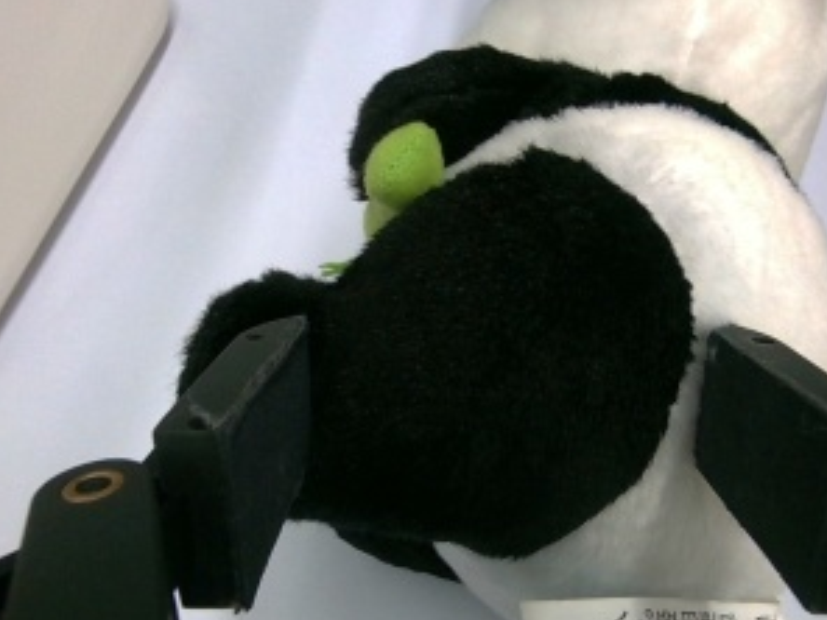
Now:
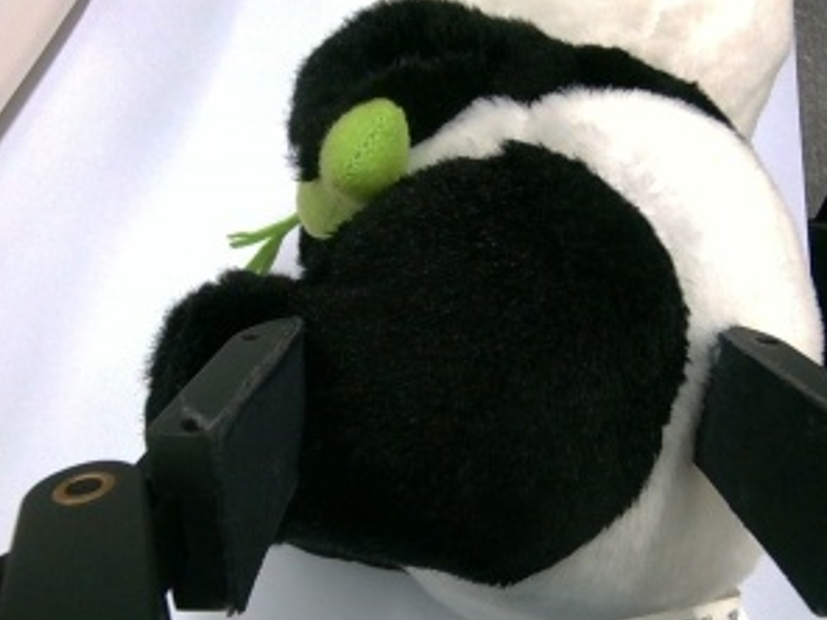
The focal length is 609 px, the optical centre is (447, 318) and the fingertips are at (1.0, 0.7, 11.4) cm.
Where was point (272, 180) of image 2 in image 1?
[345, 207]
